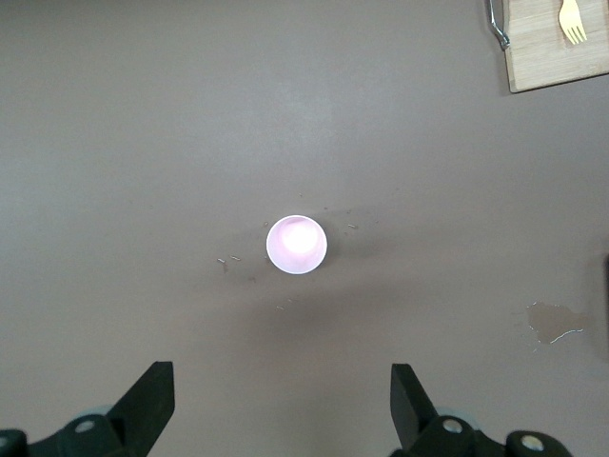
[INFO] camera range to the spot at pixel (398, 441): 60.2 cm
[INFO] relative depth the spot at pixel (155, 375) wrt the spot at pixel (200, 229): -42.0 cm
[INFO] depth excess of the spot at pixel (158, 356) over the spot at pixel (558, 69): 8.1 cm
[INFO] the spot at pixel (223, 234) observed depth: 55.6 cm
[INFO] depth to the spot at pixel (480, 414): 59.4 cm
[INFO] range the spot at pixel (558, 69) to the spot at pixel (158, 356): 72.8 cm
